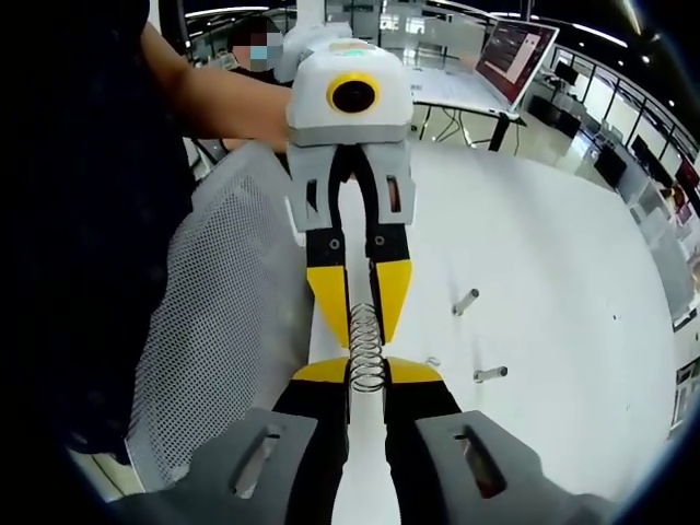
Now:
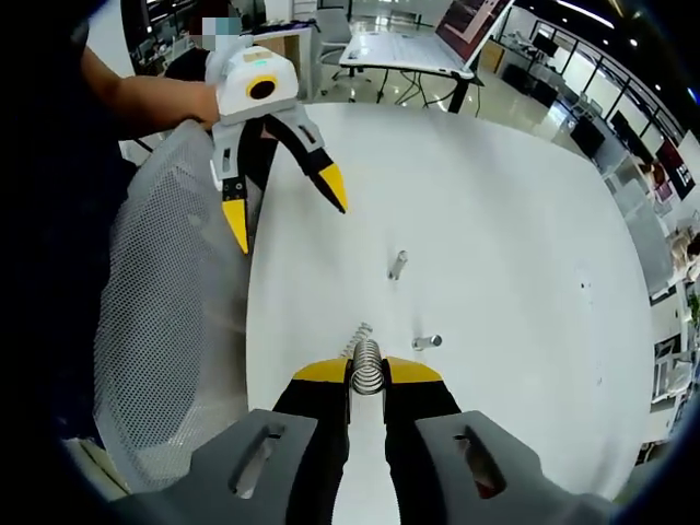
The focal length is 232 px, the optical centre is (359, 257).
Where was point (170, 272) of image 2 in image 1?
[230, 298]
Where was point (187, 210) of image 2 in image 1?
[251, 235]
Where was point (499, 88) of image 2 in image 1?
[523, 120]
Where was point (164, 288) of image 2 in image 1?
[222, 313]
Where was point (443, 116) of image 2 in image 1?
[486, 155]
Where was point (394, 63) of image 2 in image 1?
[444, 102]
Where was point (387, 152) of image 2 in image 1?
[442, 191]
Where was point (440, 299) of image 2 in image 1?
[499, 333]
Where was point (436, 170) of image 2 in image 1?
[488, 209]
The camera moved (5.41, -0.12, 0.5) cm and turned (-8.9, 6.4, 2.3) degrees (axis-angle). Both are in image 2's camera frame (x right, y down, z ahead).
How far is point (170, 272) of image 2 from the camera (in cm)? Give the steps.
Same point in image 1: (230, 298)
Lens distortion: too large to triangulate
Depth by eye ~ 18.9 cm
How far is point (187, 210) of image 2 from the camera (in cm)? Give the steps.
Same point in image 1: (251, 235)
Lens distortion: too large to triangulate
Depth by eye ~ 21.3 cm
